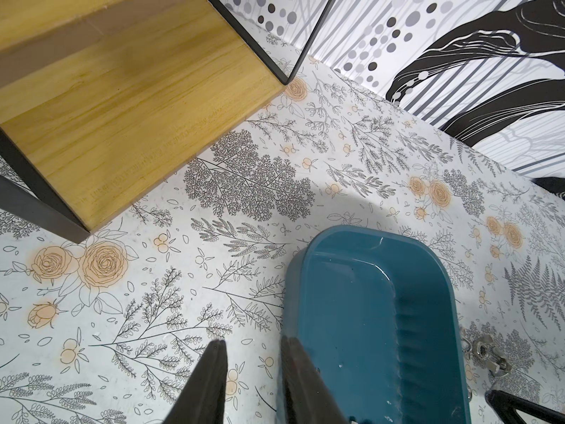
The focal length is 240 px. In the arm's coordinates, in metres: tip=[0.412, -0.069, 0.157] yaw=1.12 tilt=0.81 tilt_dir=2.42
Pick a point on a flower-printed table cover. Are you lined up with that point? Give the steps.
Flower-printed table cover: at (54, 330)
Spot straight below the gripper: (207, 315)
Gap right in the picture: about -0.124 m
Gap up in the picture: about -0.008 m
Picture right, in the arm's axes = (cos(yaw), sin(yaw)) = (cos(1.12), sin(1.12)) = (0.436, 0.900)
Picture up, in the arm's axes = (-sin(yaw), cos(yaw)) = (-0.900, 0.436)
Move = gap right * picture right + gap up * picture up = -0.124 * (0.436, 0.900) + (-0.008) * (-0.900, 0.436) = (-0.047, -0.115) m
Goal = tip + move = (0.412, -0.069) + (-0.047, -0.115) = (0.365, -0.184) m
Length of the move = sqrt((-0.047)^2 + (-0.115)^2) = 0.124 m
Lined up (within 0.02 m)? 0.124 >= 0.02, so no
